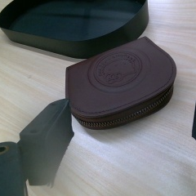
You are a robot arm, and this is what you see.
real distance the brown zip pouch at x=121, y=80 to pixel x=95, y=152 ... 7 cm.
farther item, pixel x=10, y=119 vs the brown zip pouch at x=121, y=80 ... Pixel x=10, y=119.
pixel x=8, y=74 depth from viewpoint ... 28 cm.
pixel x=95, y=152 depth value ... 16 cm.
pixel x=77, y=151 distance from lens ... 17 cm.
